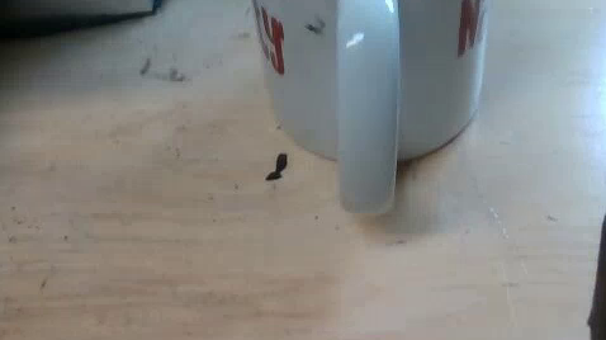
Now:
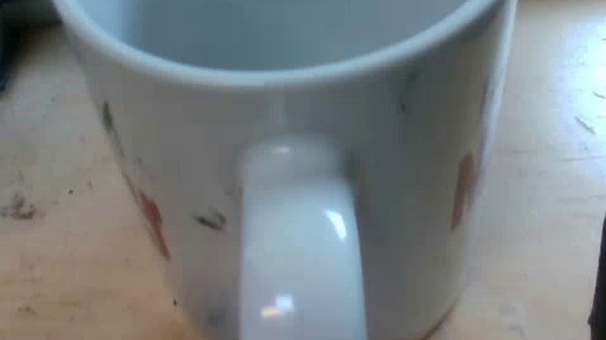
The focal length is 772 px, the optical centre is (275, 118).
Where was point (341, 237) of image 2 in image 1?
[388, 8]
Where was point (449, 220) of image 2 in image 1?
[457, 46]
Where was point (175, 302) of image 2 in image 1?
[278, 127]
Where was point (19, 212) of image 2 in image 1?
[174, 77]
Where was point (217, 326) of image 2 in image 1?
[308, 127]
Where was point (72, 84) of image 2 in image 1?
[206, 5]
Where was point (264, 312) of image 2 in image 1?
[348, 44]
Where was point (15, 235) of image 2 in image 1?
[172, 89]
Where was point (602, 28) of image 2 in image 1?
out of view
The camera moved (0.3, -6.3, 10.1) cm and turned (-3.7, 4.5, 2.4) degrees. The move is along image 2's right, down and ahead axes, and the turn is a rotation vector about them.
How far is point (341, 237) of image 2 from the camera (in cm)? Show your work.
Same point in image 1: (388, 8)
Lens distortion: small
Corrected for the turn = (388, 8) rotated by (3.7, -4.5, -2.4) degrees = (322, -46)
Disparity in y = -46 - 237 = -283 px
Pixels from centre = -46 - 118 = -164 px
Depth = (focal length * move down - pixels from centre * move ahead) / disparity = (772 * (-6.3) - (-164) * 10.1) / (-283) = (-4863.6 - (-1656.4)) / (-283) = -3207.2 / (-283) = 11.3 cm
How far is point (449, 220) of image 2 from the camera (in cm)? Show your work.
Same point in image 1: (457, 46)
Lens distortion: small
Corrected for the turn = (457, 46) rotated by (3.7, -4.5, -2.4) degrees = (391, -9)
Disparity in y = -9 - 220 = -229 px
Pixels from centre = -9 - 118 = -127 px
Depth = (focal length * move down - pixels from centre * move ahead) / disparity = (772 * (-6.3) - (-127) * 10.1) / (-229) = (-4863.6 - (-1282.7)) / (-229) = -3580.9 / (-229) = 15.6 cm
